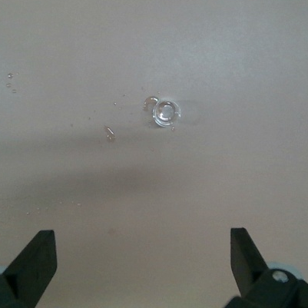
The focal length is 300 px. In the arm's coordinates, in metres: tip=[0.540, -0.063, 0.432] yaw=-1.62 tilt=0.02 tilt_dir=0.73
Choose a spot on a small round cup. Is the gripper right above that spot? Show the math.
Small round cup: at (164, 112)
Spot straight below the gripper: (159, 132)
Error right in the image ≈ 0.011 m
Error up in the image ≈ 0.040 m
Image right, in the arm's axes = (cos(yaw), sin(yaw)) = (cos(-1.62), sin(-1.62)) = (-0.049, -0.999)
Image up, in the arm's axes = (-sin(yaw), cos(yaw)) = (0.999, -0.049)
Move = error right × image right + error up × image up = 0.011 × (-0.049, -0.999) + 0.040 × (0.999, -0.049) = (0.039, -0.013) m
New position = tip + move = (0.540, -0.063) + (0.039, -0.013) = (0.579, -0.076) m
Distance to move = √(0.039² + (-0.013)²) = 0.041 m
Lined up (within 0.02 m)? 0.041 ≥ 0.02, so no
